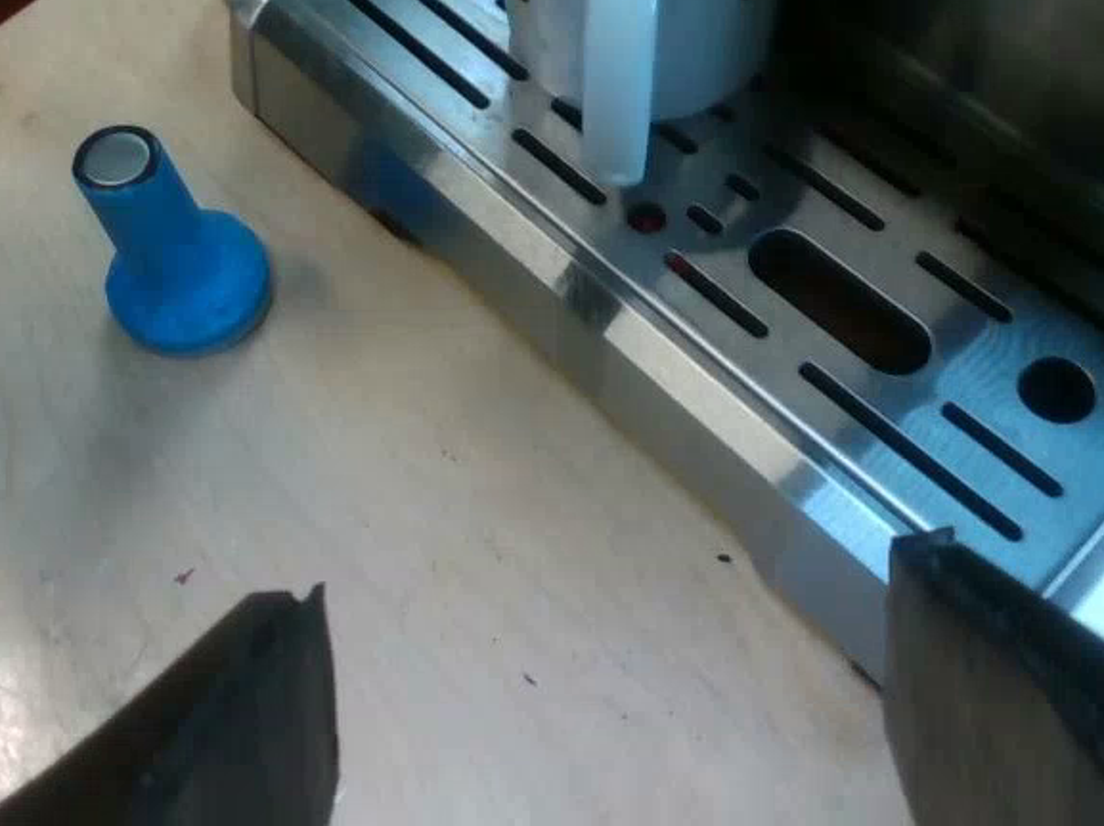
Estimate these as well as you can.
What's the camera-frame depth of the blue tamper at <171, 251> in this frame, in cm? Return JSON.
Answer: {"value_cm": 35}
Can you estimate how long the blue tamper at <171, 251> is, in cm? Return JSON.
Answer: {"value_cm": 7}
